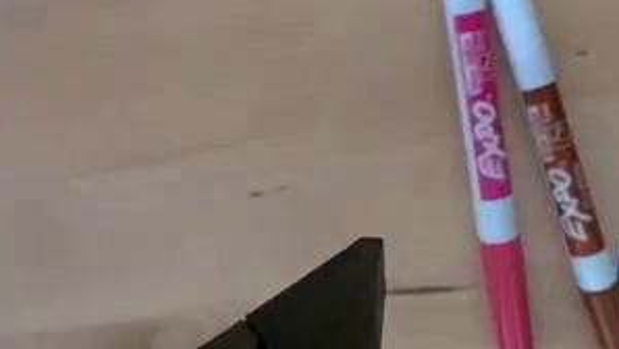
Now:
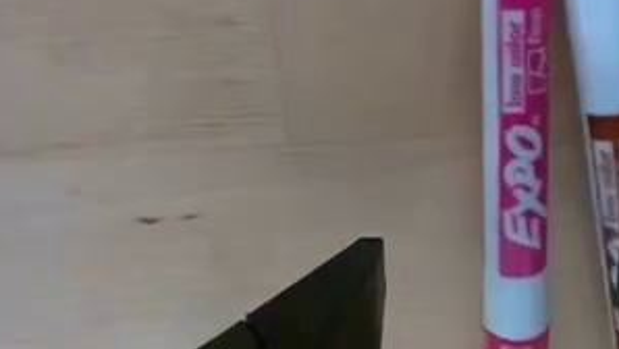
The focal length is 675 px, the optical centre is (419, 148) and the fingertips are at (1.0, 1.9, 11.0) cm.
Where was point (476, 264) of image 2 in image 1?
[468, 200]
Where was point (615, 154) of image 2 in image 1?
[541, 113]
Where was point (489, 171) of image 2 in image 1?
[465, 133]
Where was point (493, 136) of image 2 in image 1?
[464, 110]
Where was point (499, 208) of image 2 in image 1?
[475, 156]
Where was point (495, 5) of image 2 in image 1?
[454, 31]
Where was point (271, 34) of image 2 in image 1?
[321, 67]
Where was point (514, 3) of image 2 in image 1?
[465, 28]
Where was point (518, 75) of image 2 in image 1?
[473, 71]
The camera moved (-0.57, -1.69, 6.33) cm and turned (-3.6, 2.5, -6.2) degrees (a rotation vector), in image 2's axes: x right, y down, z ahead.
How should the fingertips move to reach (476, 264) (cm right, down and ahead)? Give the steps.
Match in image 1: (468, 200)
Lens distortion: small
With the camera's turn undone = (468, 200) rotated by (3.6, -2.5, 6.2) degrees = (435, 161)
Disparity in y = 161 - 264 = -103 px
Pixels from centre = 161 - 148 = 13 px
Depth = (focal length * move down - pixels from centre * move ahead) / disparity = (675 * (-1.69) - 13 * 6.33) / (-103) = (-1140.75 - 82.29) / (-103) = -1223.04 / (-103) = 11.9 cm
Right of the camera = (x - centre x) * depth / focal length = (476 - 419) * 11.9 / 675 = 1.0 cm
Down from the camera = (y - centre y) * depth / focal length = (264 - 148) * 11.9 / 675 = 2.0 cm
From the fingertips = (right, down, depth) - fingertips = (1.0, 2.0, 11.9) - (1.0, 1.9, 11.0) = (0.0, 0.1, 0.9) cm
Would the fingertips close on that exact spot? maybe
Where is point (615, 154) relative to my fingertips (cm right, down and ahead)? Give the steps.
Match in image 1: (541, 113)
Lens distortion: small
With the camera's turn undone = (541, 113) rotated by (3.6, -2.5, 6.2) degrees = (517, 83)
Disparity in x = 517 - 615 = -98 px
Pixels from centre = 517 - 419 = 98 px
Depth = (focal length * move right - pixels from centre * move ahead) / disparity = (675 * (-0.57) - 98 * 6.33) / (-98) = (-384.75 - 620.34) / (-98) = -1005.09 / (-98) = 10.3 cm
Right of the camera = (x - centre x) * depth / focal length = (615 - 419) * 10.3 / 675 = 3.0 cm
Down from the camera = (y - centre y) * depth / focal length = (154 - 148) * 10.3 / 675 = 0.1 cm
From the fingertips = (right, down, depth) - fingertips = (3.0, 0.1, 10.3) - (1.0, 1.9, 11.0) = (2.0, -1.8, -0.7) cm
Would the fingertips close on that exact spot? no
